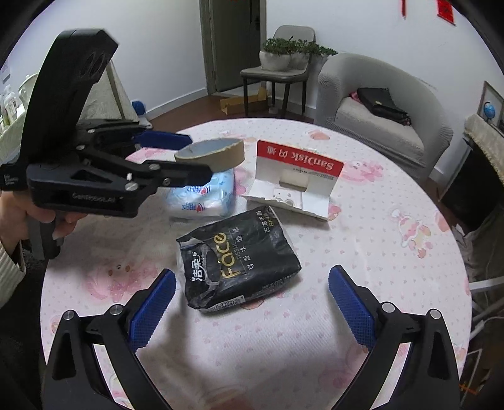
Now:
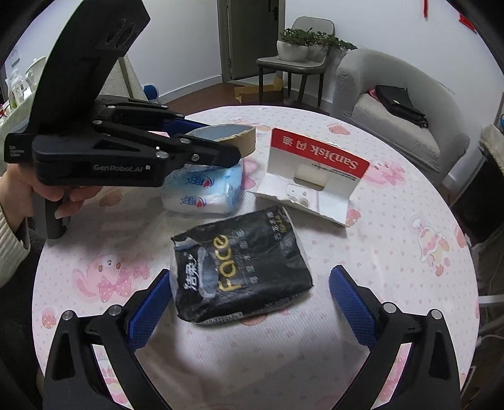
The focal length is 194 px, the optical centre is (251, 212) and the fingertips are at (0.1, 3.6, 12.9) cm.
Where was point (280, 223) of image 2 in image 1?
[268, 219]
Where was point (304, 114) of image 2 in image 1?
[287, 123]
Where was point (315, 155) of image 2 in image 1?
[296, 160]
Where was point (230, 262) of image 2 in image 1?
[229, 254]
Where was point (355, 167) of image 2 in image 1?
[331, 168]
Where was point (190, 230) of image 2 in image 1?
[193, 231]
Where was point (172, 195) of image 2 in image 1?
[174, 202]
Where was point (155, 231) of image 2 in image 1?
[160, 236]
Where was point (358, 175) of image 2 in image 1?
[336, 175]
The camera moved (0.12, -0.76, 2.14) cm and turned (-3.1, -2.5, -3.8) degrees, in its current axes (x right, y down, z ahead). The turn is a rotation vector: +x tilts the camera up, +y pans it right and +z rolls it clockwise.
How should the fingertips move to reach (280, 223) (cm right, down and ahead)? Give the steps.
Match in image 1: (268, 219)
Lens distortion: small
Corrected for the turn = (268, 219) rotated by (3.1, 2.5, 3.8) degrees = (276, 210)
Parallax in y = 210 - 223 = -13 px
Pixels from centre = 210 - 212 = -2 px
Depth = (focal length × move down - pixels from centre × move ahead) / parallax = (194 × (-0.76) - (-2) × 2.14) / (-13) = (-147.44 - (-4.28)) / (-13) = -143.16 / (-13) = 11.0 cm
Right of the camera = (x - centre x) × depth / focal length = (280 - 251) × 11.0 / 194 = 1.6 cm
Down from the camera = (y - centre y) × depth / focal length = (223 - 212) × 11.0 / 194 = 0.6 cm
From the fingertips = (right, down, depth) - fingertips = (1.6, 0.6, 11.0) - (0.1, 3.6, 12.9) = (1.5, -3.0, -1.9) cm
Would the fingertips close on that exact spot? no
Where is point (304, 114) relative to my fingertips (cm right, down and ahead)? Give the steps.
Match in image 1: (287, 123)
Lens distortion: too large to triangulate
Estimated depth ≈ 24.6 cm
Right of the camera ≈ 7.7 cm
Down from the camera ≈ -14.2 cm
From the fingertips = (right, down, depth) - fingertips = (7.7, -14.2, 24.6) - (0.1, 3.6, 12.9) = (7.6, -17.8, 11.7) cm
Would the fingertips close on that exact spot? no
